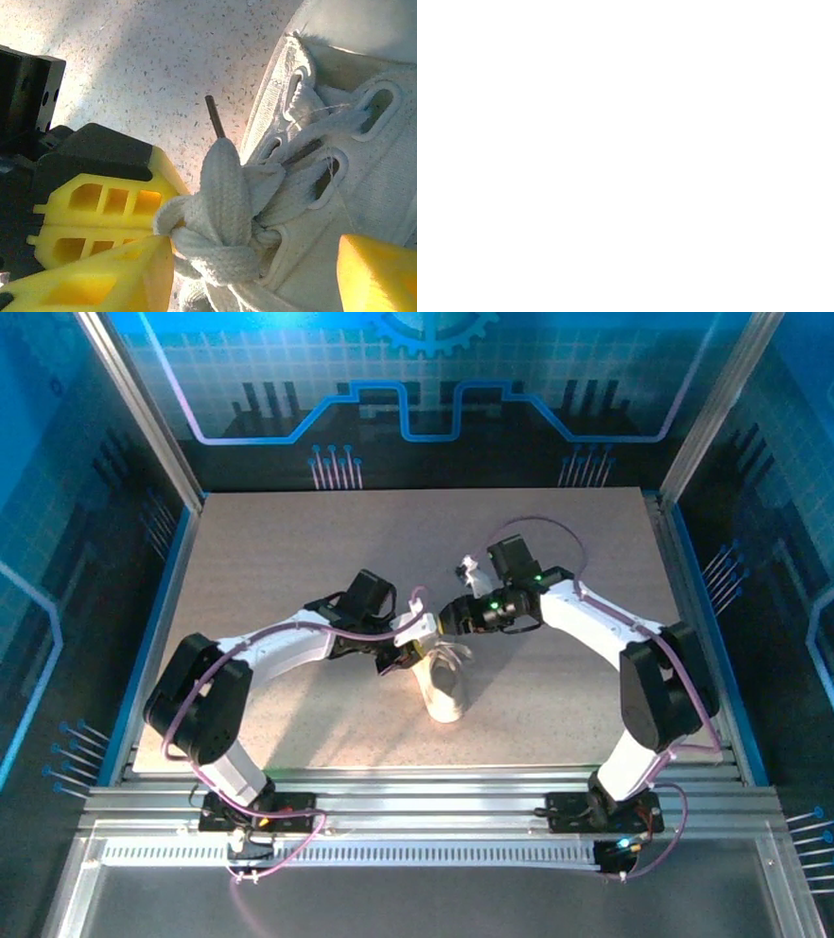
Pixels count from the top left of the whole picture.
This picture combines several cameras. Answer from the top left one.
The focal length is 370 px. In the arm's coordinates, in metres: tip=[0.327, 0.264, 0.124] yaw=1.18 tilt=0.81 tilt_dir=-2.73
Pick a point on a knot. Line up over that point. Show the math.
Knot: pixel (220, 212)
Spot straight below the gripper: (338, 219)
Offset right in the image ≈ -0.026 m
Offset up in the image ≈ 0.005 m
Image right, in the arm's axes = (cos(yaw), sin(yaw)) = (cos(1.18), sin(1.18)) = (0.381, 0.925)
Image up, in the arm's axes = (-sin(yaw), cos(yaw)) = (-0.925, 0.381)
Move = offset right * image right + offset up * image up = -0.026 * (0.381, 0.925) + 0.005 * (-0.925, 0.381) = (-0.015, -0.022) m
Target = tip + move = (0.327, 0.264) + (-0.015, -0.022) = (0.312, 0.242) m
Length of the move = sqrt((-0.015)^2 + (-0.022)^2) = 0.027 m
Lined up before the move (within 0.02 m)? 0.027 >= 0.02, so no
